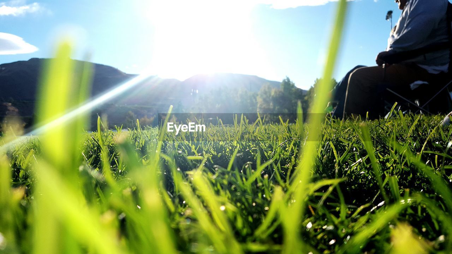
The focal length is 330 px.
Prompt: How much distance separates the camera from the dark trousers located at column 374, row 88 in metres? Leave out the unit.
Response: 2.09

